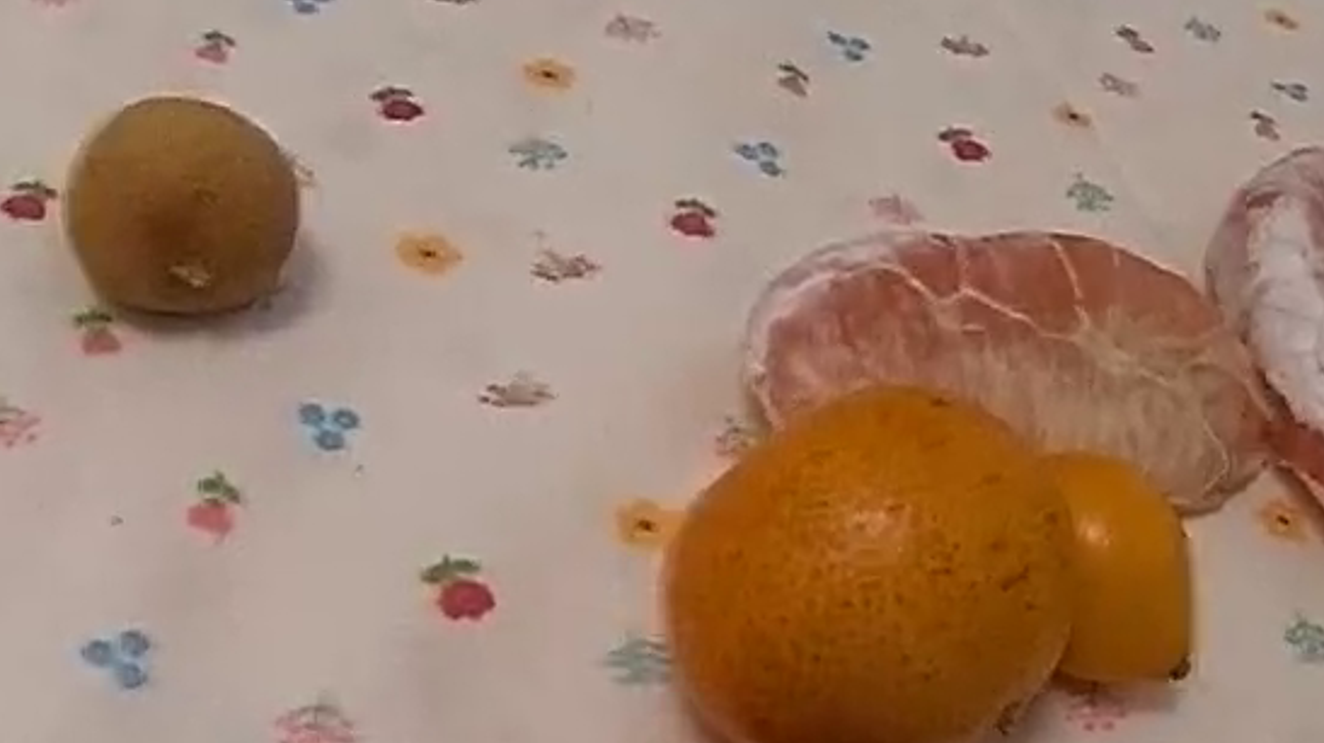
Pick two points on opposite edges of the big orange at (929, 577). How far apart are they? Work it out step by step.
Actual size ≈ 4.2 cm
Opposite edges: (663, 616), (1075, 557)
Size in pixels = √((1075 - 663)² + (616 - 557)²) = 416 px
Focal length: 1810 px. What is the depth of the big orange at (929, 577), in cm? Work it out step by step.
Distance = focal length × actual size / size in pixels = 1810 × 4.2 / 416 = 18.3 cm
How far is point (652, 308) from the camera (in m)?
0.233
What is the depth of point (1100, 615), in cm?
19.8
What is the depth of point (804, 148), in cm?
26.7
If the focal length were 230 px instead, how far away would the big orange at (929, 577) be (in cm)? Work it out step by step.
Distance = focal length × actual size / size in pixels = 230 × 4.2 / 416 = 2.3 cm
